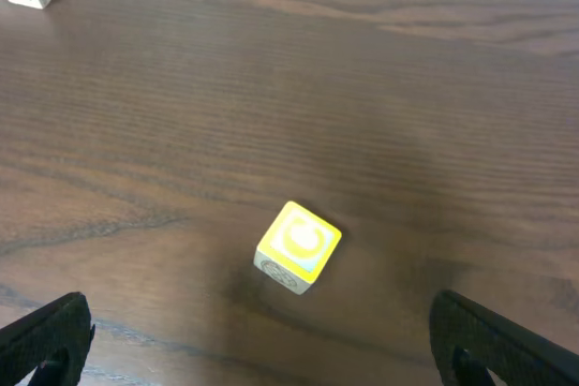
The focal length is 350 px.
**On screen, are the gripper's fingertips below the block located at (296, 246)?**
Yes.

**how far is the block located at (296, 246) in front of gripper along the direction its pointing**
6.2 centimeters.

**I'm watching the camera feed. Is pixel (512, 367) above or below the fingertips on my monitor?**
Below.

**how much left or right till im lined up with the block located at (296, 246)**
Right 1.9 centimeters.

